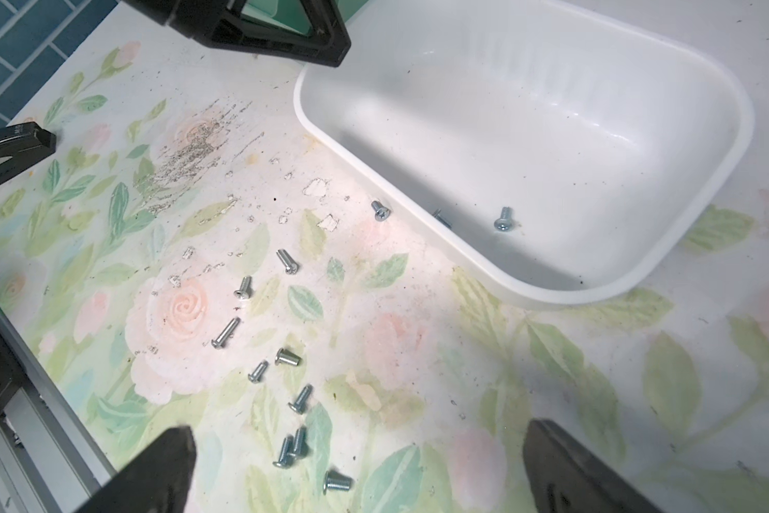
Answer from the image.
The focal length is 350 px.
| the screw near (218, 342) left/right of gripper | left |
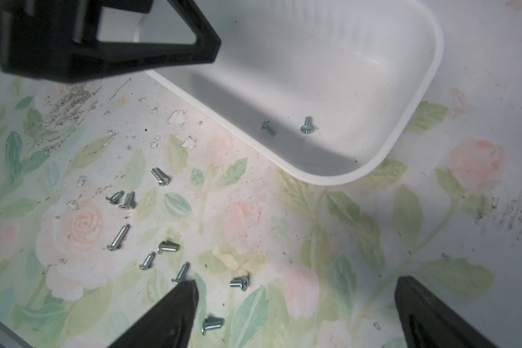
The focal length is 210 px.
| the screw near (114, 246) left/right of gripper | left |
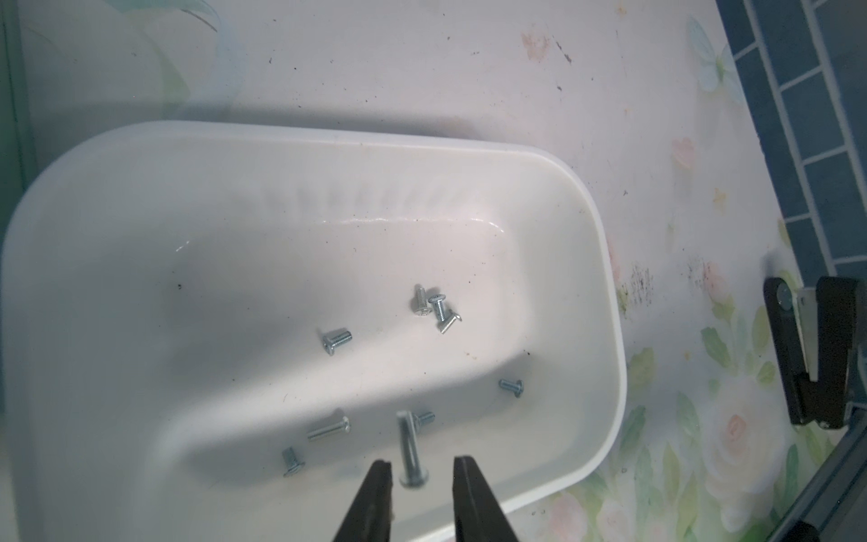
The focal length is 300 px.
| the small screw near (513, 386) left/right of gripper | right |
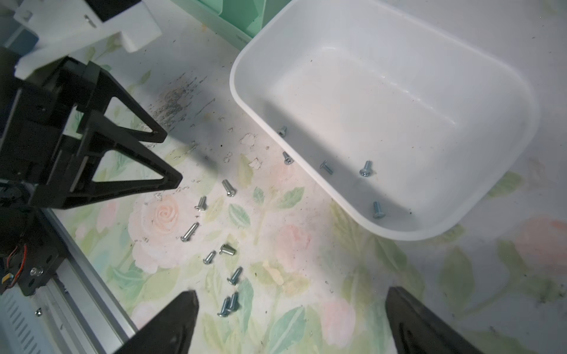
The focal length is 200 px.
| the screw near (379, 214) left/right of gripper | right |
